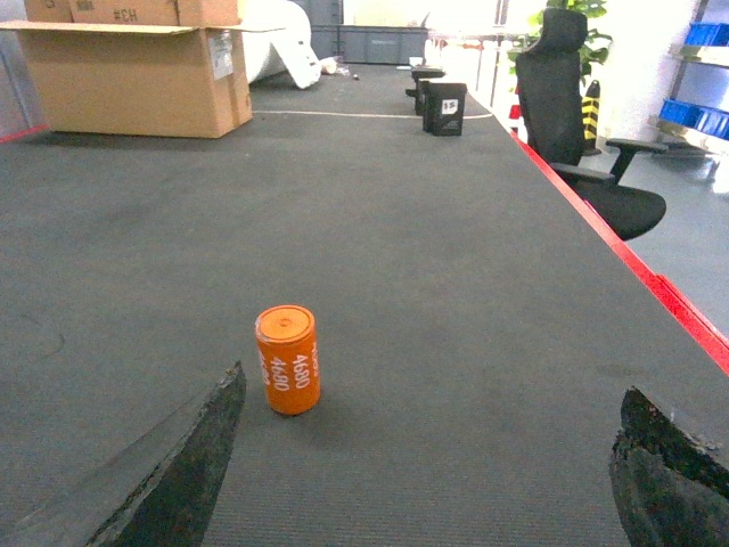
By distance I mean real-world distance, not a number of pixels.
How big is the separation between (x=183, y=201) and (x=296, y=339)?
560 millimetres

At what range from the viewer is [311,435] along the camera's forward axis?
35.9cm

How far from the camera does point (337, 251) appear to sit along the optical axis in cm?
63.6

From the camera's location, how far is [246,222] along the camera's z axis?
0.71m

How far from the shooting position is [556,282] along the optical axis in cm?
57.8

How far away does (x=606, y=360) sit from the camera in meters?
0.45

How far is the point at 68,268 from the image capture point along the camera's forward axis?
0.58 m

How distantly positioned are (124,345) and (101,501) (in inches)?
17.14

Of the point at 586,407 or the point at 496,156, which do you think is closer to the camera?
the point at 586,407

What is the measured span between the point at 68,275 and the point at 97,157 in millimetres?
560

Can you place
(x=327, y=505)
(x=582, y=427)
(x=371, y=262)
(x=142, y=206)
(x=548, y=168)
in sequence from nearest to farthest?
(x=327, y=505) → (x=582, y=427) → (x=371, y=262) → (x=142, y=206) → (x=548, y=168)

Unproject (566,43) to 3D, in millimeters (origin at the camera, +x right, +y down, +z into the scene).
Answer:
(749, -939, 1776)

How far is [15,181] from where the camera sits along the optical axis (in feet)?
2.82

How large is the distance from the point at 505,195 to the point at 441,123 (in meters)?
0.43

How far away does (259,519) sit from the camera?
302 mm

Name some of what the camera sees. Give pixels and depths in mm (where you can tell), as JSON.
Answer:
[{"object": "orange cap", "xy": [287, 359], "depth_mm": 342}, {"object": "black office chair", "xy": [581, 127]}]

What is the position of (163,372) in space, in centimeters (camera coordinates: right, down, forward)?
(-19.2, 8.0, 41.7)

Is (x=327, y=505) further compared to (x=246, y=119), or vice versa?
(x=246, y=119)
